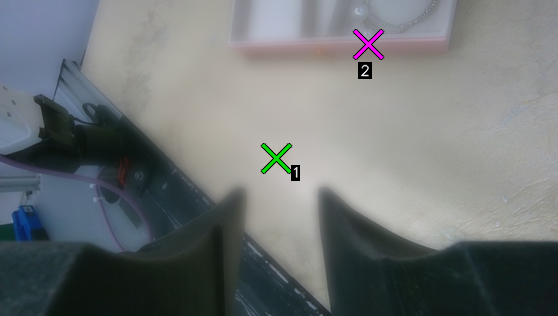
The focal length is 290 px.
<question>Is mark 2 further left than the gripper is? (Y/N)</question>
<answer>N</answer>
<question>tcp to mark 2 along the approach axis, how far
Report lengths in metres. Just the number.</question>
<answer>0.148</answer>
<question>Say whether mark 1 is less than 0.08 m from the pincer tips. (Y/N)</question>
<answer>N</answer>
